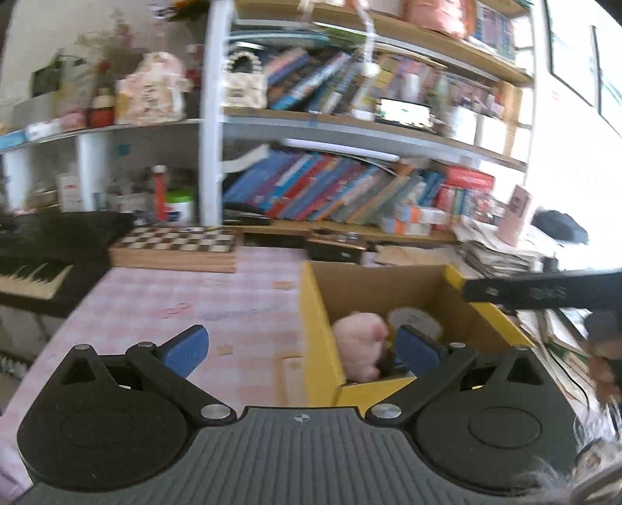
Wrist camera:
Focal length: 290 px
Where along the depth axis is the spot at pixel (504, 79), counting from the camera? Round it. About 0.63 meters
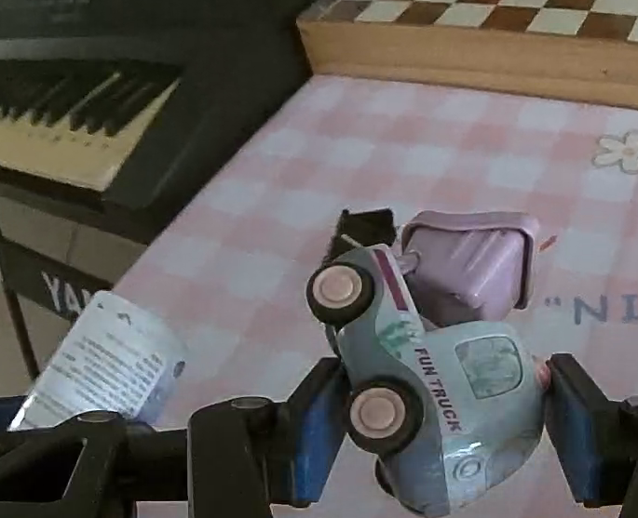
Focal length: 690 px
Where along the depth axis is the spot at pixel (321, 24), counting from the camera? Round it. About 0.46 meters
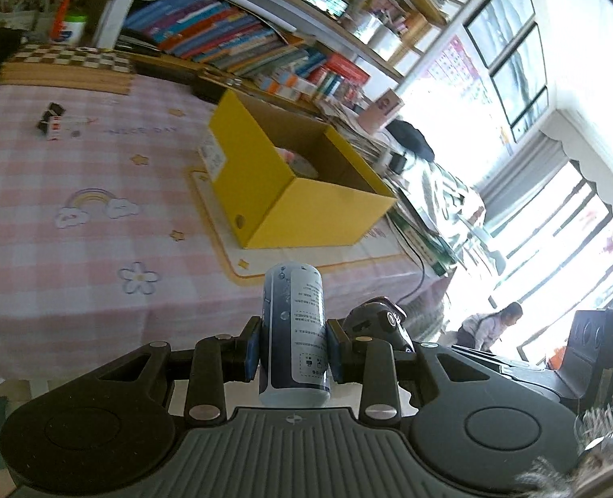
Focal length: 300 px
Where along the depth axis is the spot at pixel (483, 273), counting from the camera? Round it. About 2.52 meters
